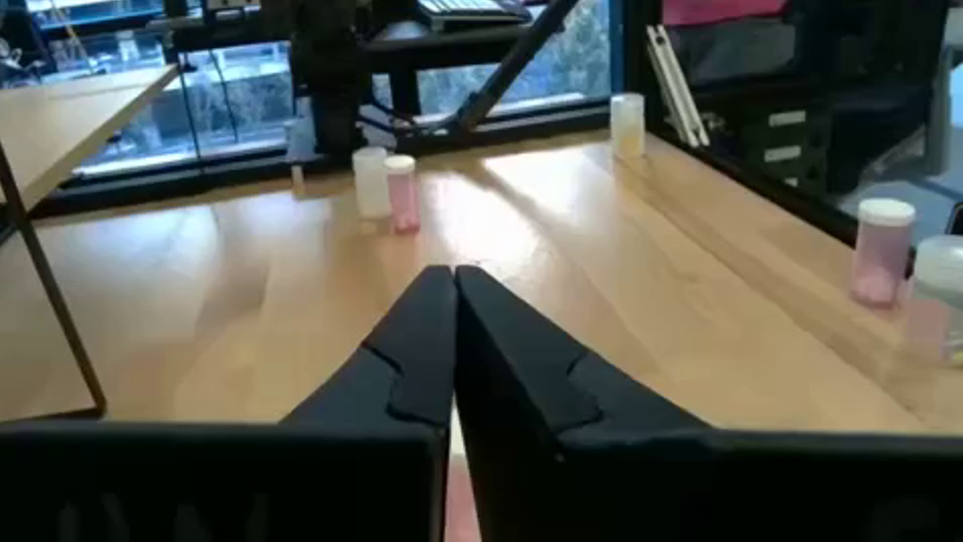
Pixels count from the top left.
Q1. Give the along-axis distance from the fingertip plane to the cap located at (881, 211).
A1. 10.0 inches.

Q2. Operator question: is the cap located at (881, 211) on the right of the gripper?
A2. yes

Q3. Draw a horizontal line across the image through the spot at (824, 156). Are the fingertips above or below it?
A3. Below.

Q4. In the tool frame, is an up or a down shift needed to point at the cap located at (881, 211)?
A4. Down.

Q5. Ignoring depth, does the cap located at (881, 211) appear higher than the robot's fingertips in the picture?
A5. Yes.

